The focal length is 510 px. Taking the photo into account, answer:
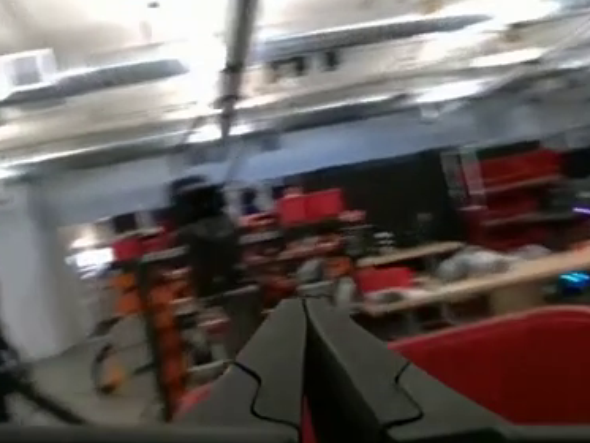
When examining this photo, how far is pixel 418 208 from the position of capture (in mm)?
5267

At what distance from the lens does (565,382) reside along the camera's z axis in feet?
1.837

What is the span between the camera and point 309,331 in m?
0.088

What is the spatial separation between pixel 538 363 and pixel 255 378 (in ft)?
1.894

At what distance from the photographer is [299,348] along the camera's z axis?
0.260ft

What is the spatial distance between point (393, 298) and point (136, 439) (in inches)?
102.95

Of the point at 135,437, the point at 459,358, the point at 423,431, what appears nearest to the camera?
the point at 135,437

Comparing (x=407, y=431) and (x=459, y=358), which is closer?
(x=407, y=431)

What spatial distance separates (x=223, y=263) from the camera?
60.0cm

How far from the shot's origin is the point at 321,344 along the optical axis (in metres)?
0.084

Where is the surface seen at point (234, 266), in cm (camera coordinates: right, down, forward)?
(-7.3, 5.4, 60.6)

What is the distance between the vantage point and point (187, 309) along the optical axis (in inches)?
107.09

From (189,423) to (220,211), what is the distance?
2.075 feet

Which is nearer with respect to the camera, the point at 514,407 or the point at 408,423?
the point at 408,423

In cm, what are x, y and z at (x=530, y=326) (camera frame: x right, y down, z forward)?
(25.3, 11.4, 57.3)

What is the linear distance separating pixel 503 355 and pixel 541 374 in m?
0.045

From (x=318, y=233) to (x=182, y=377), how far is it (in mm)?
1094

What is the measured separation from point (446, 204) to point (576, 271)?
9.051 ft

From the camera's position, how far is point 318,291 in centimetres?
254.3

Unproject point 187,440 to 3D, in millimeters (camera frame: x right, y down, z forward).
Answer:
(-7, 15, 34)

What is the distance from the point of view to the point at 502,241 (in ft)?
16.241

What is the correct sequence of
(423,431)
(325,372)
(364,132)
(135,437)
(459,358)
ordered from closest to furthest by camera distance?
1. (135,437)
2. (423,431)
3. (325,372)
4. (459,358)
5. (364,132)

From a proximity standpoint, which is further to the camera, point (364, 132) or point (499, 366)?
point (364, 132)
